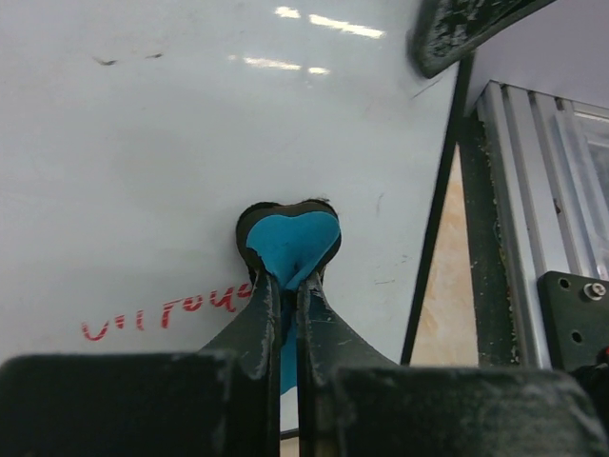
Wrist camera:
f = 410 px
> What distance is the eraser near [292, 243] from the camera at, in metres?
0.132
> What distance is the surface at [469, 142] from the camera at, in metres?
0.404
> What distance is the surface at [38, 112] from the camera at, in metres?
0.130
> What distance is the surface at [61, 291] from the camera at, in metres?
0.154
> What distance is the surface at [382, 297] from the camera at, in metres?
0.196
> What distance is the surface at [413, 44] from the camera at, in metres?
0.149
